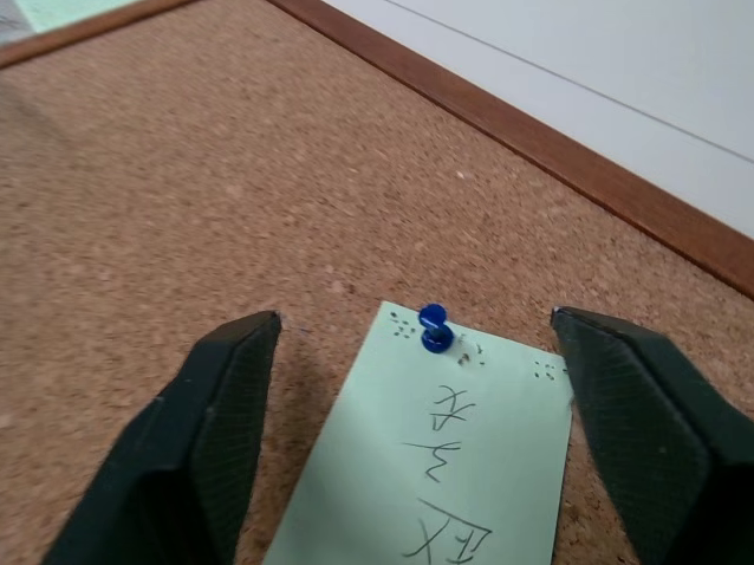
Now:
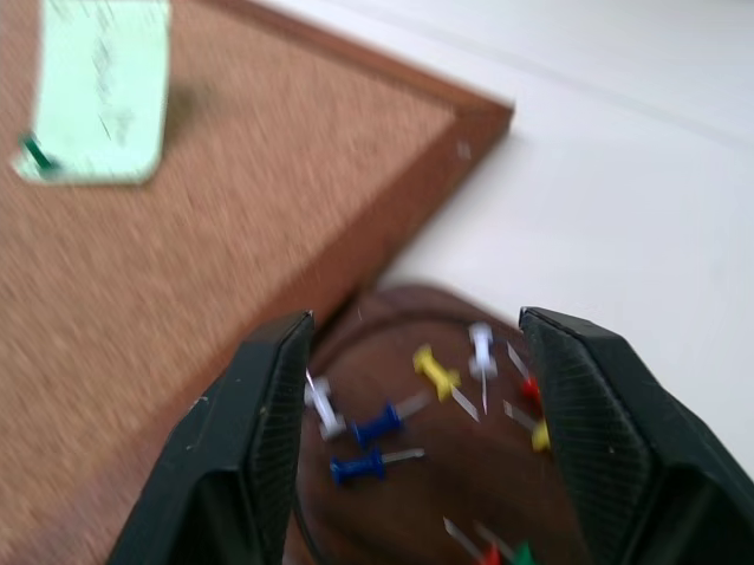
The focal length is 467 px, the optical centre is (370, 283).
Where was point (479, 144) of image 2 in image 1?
out of view
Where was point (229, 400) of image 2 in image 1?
on the gripper
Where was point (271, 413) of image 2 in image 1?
on the gripper
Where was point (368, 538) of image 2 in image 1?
out of view
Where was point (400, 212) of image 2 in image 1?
out of view
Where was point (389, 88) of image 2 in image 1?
out of view
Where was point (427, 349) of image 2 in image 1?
out of view
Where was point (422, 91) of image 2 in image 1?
out of view
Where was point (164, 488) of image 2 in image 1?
on the gripper
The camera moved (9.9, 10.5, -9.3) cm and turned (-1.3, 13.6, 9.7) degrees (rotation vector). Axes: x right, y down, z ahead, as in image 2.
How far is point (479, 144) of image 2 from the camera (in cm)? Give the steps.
Match in image 1: out of view, so can't triangulate
Depth ≈ 19.5 cm
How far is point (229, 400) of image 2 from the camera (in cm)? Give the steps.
Match in image 1: it moves with the camera, so can't triangulate
Depth ≈ 6.8 cm
